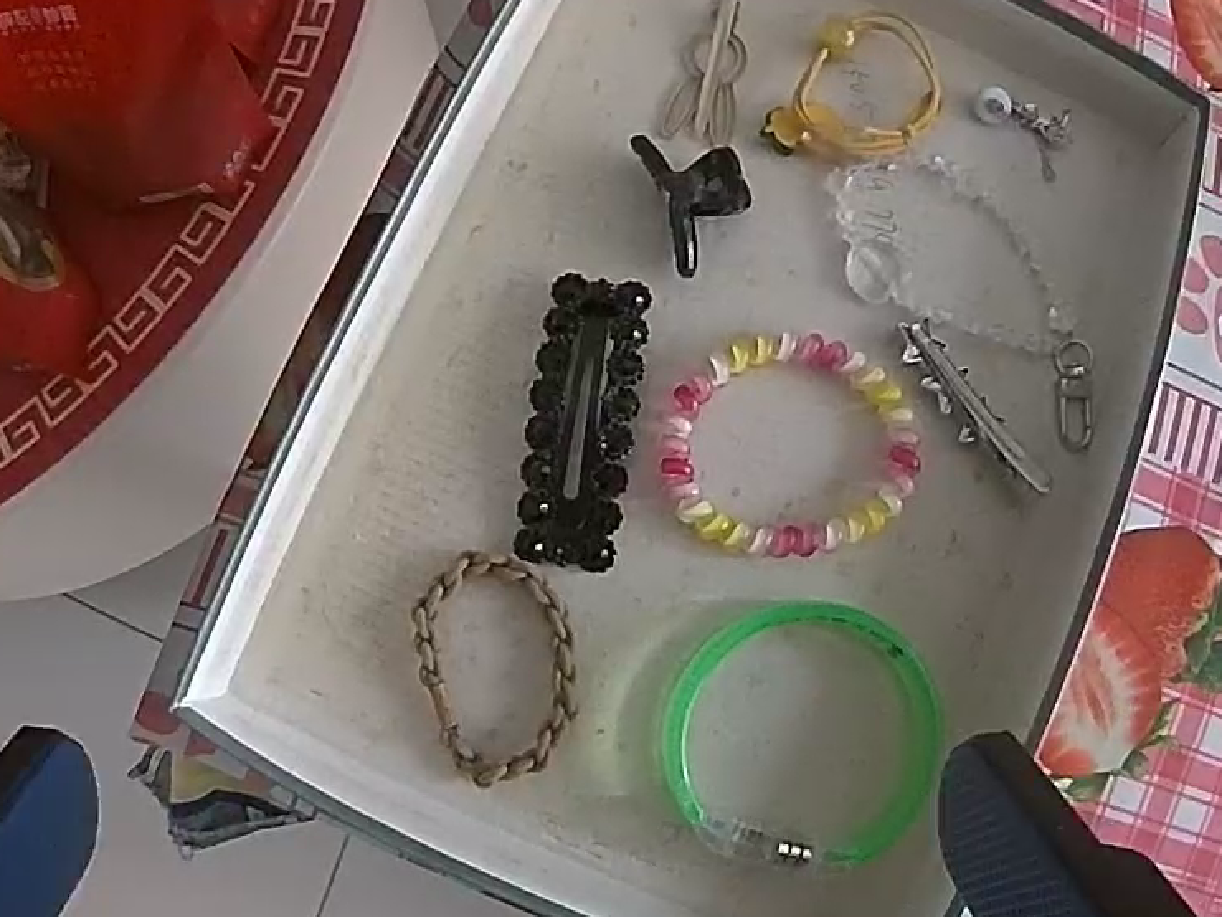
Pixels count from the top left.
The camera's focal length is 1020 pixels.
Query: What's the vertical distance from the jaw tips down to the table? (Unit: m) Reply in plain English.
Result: The drop is 0.15 m.
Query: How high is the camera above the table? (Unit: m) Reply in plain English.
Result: It's 0.28 m up.
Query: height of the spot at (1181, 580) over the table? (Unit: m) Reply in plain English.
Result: It's 0.00 m up.
